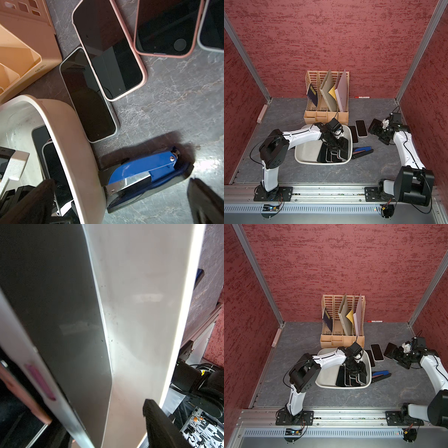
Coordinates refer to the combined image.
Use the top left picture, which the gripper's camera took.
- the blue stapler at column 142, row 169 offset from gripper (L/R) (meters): right by 0.031
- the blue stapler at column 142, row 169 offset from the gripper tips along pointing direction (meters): 0.087
